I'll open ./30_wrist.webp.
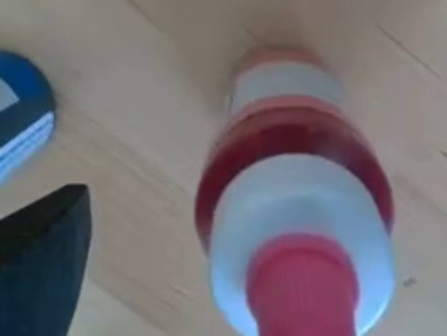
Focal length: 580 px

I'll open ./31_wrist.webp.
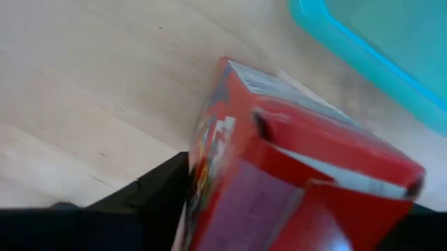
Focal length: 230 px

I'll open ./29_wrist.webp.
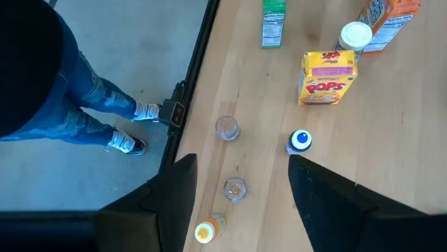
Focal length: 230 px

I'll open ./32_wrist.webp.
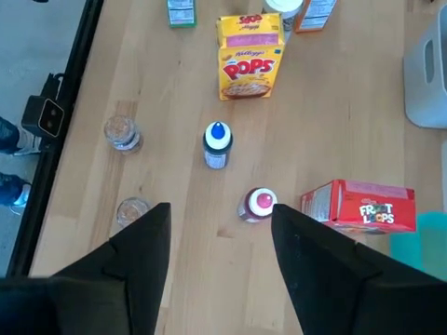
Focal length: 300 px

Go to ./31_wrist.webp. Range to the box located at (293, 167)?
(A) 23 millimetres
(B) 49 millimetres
(B) 49 millimetres

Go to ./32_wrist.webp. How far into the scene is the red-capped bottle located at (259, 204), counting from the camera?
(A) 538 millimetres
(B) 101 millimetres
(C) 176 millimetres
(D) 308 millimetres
(D) 308 millimetres

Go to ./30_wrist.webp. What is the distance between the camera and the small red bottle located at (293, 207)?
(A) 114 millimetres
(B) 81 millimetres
(B) 81 millimetres

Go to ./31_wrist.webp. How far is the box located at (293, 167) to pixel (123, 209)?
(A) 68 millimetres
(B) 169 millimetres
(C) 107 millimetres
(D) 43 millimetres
(D) 43 millimetres

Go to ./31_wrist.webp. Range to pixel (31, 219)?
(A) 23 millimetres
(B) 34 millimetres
(B) 34 millimetres

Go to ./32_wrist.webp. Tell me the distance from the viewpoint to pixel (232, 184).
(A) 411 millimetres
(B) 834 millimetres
(A) 411 millimetres

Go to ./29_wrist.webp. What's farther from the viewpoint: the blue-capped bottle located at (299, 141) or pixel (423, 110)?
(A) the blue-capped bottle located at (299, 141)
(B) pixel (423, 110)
(B) pixel (423, 110)

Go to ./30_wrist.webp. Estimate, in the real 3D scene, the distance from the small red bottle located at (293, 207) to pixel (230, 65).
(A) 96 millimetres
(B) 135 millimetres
(A) 96 millimetres

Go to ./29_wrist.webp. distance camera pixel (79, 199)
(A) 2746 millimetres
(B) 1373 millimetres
(B) 1373 millimetres

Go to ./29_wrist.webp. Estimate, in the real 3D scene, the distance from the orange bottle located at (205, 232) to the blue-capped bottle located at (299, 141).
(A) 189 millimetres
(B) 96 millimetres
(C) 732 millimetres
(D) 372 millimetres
(A) 189 millimetres

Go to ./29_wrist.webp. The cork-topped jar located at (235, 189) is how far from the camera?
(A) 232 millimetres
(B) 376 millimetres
(B) 376 millimetres

